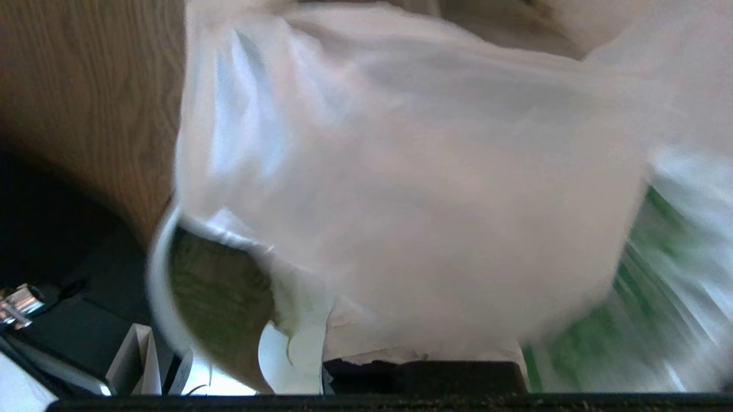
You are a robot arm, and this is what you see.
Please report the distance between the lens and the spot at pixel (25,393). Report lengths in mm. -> About 357 mm from the camera.
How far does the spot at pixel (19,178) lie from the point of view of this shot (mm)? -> Estimated at 424 mm.
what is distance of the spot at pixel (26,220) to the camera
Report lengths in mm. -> About 389 mm from the camera.
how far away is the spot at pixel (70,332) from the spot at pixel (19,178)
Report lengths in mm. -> ~191 mm
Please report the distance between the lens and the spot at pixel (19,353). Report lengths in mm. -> The spot at pixel (19,353) sits about 338 mm away.
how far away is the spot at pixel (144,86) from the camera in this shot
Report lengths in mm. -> I'd say 387 mm.
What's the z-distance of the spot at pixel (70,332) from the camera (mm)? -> 389 mm or so.
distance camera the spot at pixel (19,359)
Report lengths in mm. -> 342 mm or so.
